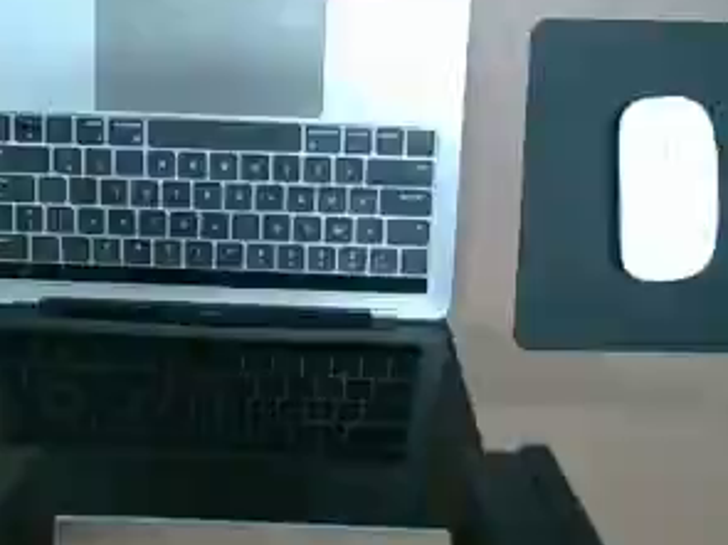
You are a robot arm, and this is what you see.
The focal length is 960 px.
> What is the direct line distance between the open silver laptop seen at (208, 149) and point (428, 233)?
around 14.3 cm
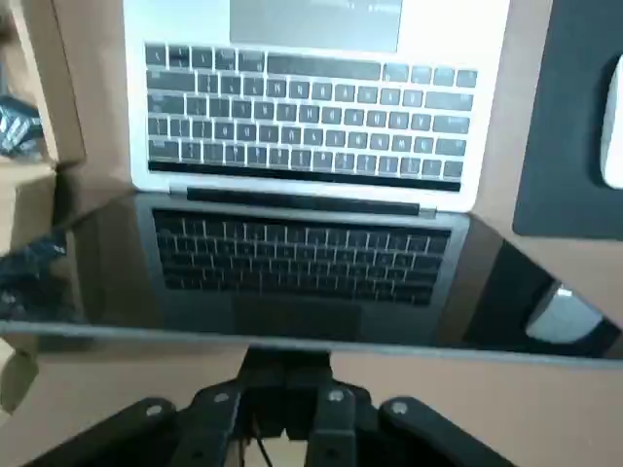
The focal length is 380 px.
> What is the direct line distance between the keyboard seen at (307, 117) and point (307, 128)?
around 1.0 cm
